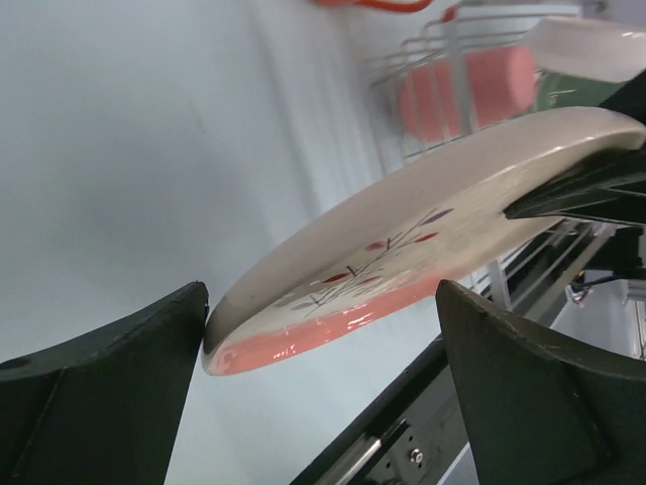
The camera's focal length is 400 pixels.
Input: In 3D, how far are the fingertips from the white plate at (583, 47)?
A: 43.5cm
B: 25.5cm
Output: A
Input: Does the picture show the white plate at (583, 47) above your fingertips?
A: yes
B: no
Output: A
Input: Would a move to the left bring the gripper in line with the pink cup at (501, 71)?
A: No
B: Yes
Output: A
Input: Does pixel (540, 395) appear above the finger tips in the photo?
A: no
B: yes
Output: A
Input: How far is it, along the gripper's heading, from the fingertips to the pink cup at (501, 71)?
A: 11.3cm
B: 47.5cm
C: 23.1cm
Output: C
